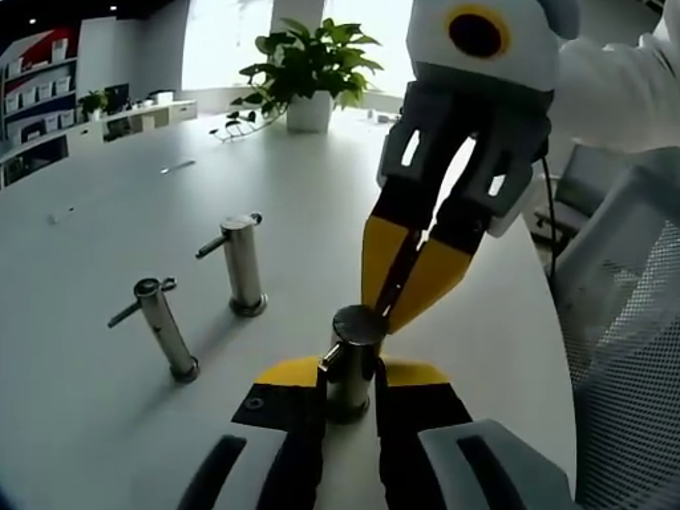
From this vantage point, how far off is the surface at (166, 102)? No need to be exact.
=> Approx. 265 centimeters
In three-dimensional space, how far apart are the surface at (148, 356) and the surface at (334, 466)? No need to be exact.
=> Approx. 12 centimeters
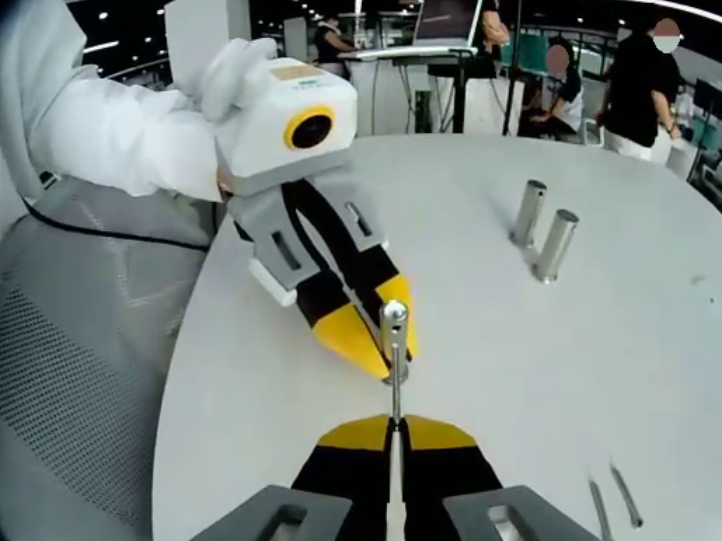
From this vantage point, how far off is the surface at (468, 278)? No need to be exact.
=> Approx. 23 centimeters
In three-dimensional space, how far apart are the surface at (223, 439) and the surface at (272, 447)? No need to be exact.
=> Approx. 3 centimeters
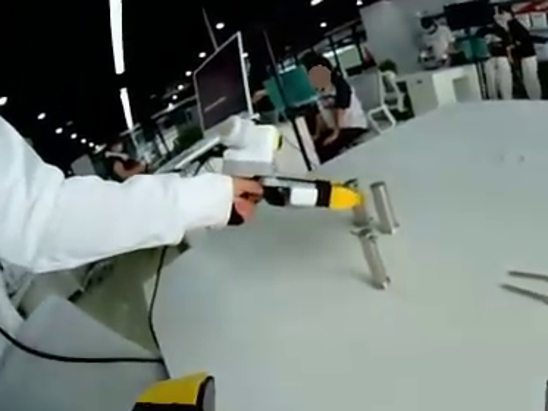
From this vantage point, how far off is the surface at (241, 276)? No need to be exact.
=> Approx. 43 centimeters
In three-dimensional space, how far apart are the surface at (365, 234) and the surface at (435, 102)? No need to be exact.
=> Approx. 334 centimeters
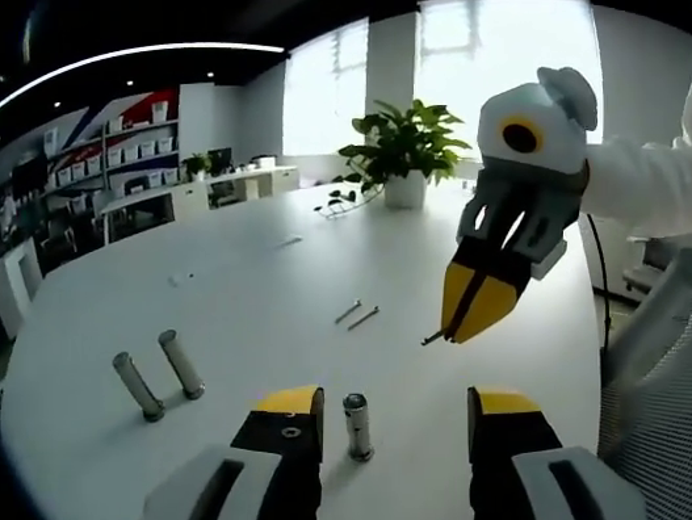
From this vantage point, how far off is the surface at (261, 162)? No need to be exact.
=> Approx. 363 centimeters
In three-dimensional space, how far apart are the surface at (338, 88) and the surface at (160, 258)? No need to be exact.
=> Approx. 340 centimeters
